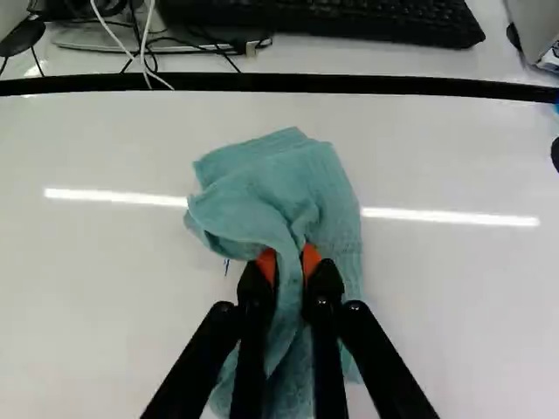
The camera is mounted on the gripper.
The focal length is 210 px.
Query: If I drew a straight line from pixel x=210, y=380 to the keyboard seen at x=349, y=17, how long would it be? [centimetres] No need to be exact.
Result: Close to 40 centimetres.
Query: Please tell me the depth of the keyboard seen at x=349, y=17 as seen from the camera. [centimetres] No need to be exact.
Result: Maybe 27 centimetres.
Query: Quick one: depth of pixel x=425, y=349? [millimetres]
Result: Around 186 millimetres.
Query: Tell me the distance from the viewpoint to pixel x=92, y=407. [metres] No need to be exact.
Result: Its depth is about 0.17 metres.
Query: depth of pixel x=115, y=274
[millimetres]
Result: It's roughly 207 millimetres from the lens.
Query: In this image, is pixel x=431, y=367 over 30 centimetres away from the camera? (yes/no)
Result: no
